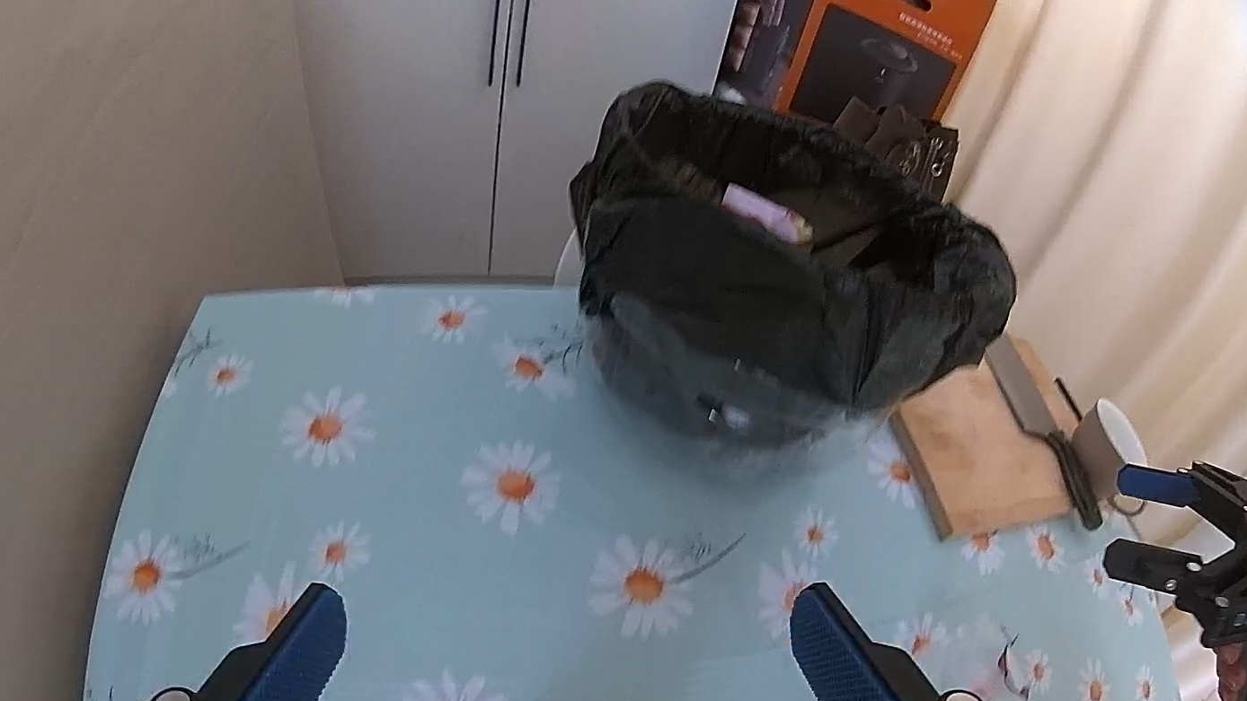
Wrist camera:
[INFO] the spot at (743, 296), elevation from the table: 0.157 meters
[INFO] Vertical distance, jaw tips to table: 0.168 meters
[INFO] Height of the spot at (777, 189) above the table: 0.120 meters
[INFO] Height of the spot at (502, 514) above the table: 0.000 meters
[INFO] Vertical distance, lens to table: 0.292 meters
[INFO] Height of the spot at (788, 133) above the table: 0.170 meters
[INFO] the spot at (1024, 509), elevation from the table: 0.016 meters
